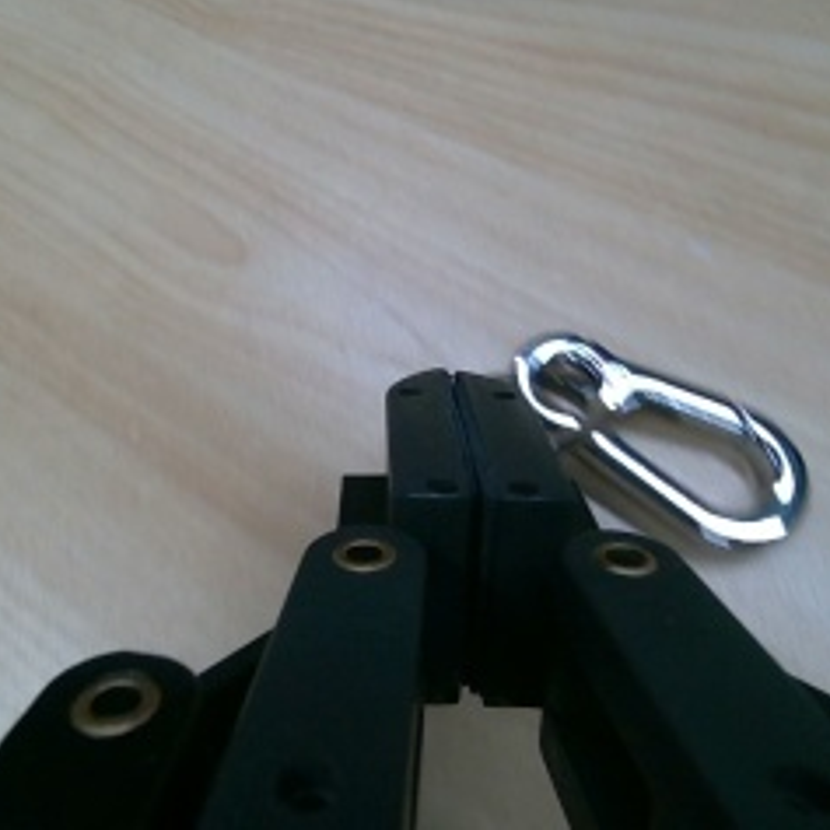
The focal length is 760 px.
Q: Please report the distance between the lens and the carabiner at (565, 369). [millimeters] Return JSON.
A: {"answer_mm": 131}
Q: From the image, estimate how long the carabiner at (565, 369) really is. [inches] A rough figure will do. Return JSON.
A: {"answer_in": 2}
